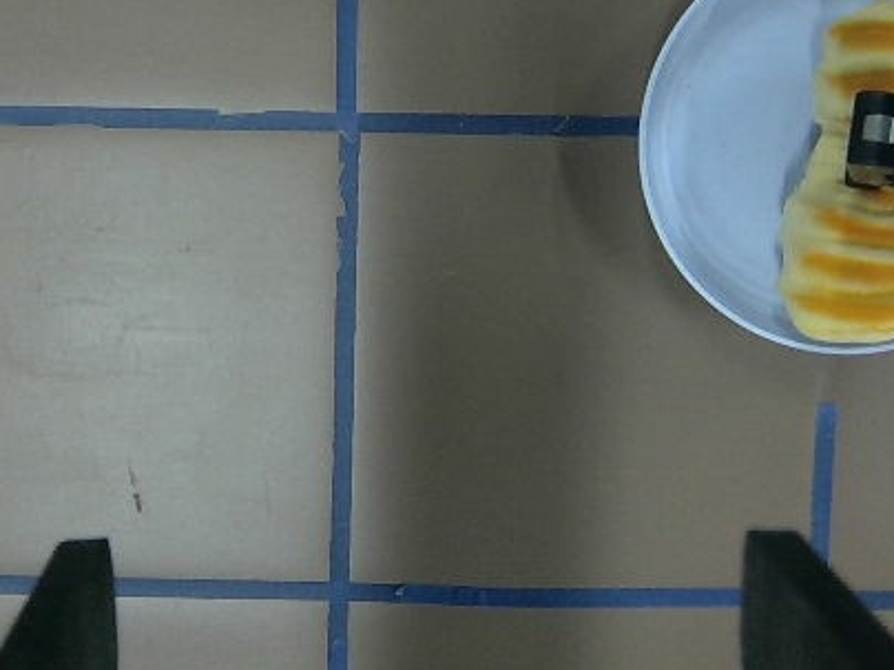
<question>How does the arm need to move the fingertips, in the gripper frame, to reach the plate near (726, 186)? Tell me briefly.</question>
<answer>Approximately 17.2 centimeters right, 1.9 centimeters up and 34.6 centimeters forward.</answer>
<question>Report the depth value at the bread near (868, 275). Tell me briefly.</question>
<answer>I'd say 46.3 centimeters.</answer>
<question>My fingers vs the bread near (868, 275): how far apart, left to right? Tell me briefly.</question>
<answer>Probably 22.3 centimeters right.</answer>
